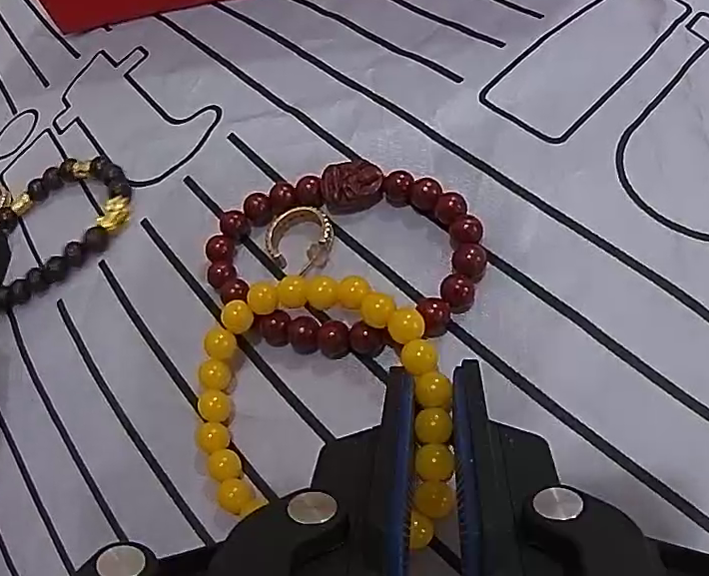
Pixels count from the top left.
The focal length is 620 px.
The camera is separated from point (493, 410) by 12.4 cm.
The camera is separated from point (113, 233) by 18.0 cm.
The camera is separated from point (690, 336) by 11.6 cm.
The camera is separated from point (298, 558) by 7.2 cm.
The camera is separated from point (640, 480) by 10.7 cm.
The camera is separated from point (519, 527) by 7.5 cm.
